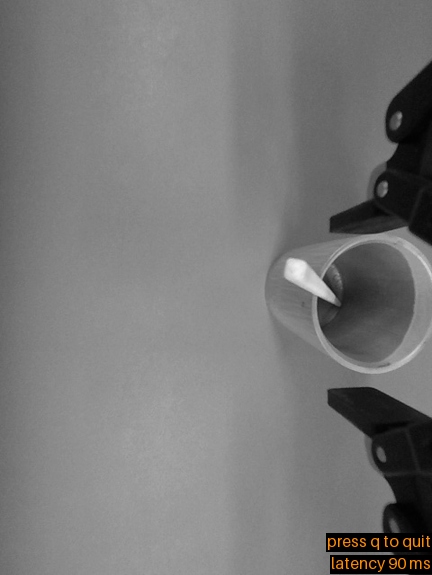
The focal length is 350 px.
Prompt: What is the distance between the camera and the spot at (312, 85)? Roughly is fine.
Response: 13 inches or so.

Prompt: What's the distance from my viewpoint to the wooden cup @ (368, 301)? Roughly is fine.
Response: Roughly 11 inches from the viewpoint.

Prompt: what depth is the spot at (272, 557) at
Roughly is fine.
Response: Maybe 14 inches.

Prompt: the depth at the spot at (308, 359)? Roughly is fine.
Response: 13 inches.

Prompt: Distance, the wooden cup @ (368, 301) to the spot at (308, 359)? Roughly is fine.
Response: Straight line: 3 inches.

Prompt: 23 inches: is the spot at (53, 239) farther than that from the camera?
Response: no

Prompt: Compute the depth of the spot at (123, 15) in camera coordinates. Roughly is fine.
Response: Estimated at 12 inches.

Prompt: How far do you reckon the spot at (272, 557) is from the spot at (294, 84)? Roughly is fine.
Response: About 18 inches apart.

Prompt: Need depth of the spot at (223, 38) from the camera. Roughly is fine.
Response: The spot at (223, 38) sits about 12 inches away.

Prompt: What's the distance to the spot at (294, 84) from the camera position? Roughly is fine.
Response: The spot at (294, 84) sits about 13 inches away.

